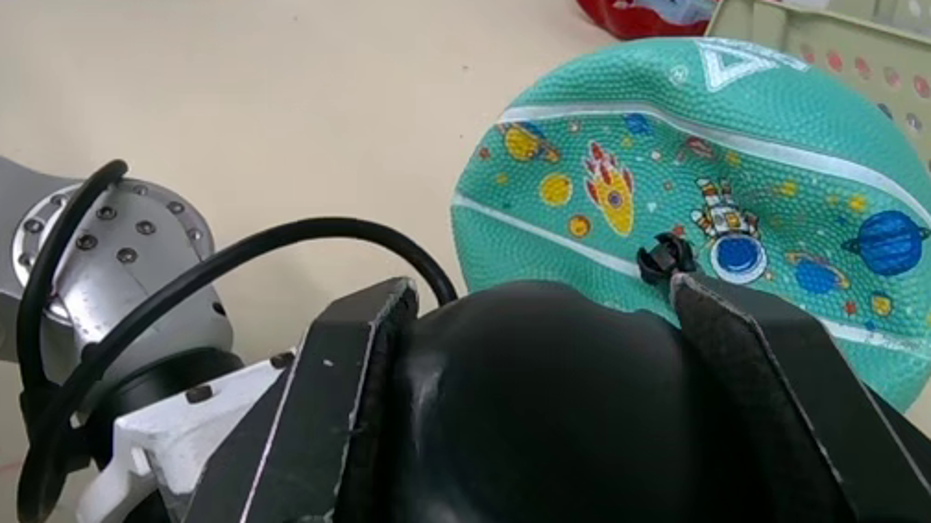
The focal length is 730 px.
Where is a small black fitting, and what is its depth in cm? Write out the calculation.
Location: (667, 257)
Edges: (639, 267), (689, 247)
Size in pixels = √((689 - 639)² + (267 - 247)²) = 54 px
True size ≈ 1.8 cm
Distance = focal length · true size / size in pixels = 730 · 1.8 / 54 = 24.3 cm
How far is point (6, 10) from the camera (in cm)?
58.9
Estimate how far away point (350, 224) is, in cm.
20.8
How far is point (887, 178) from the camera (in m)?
0.213
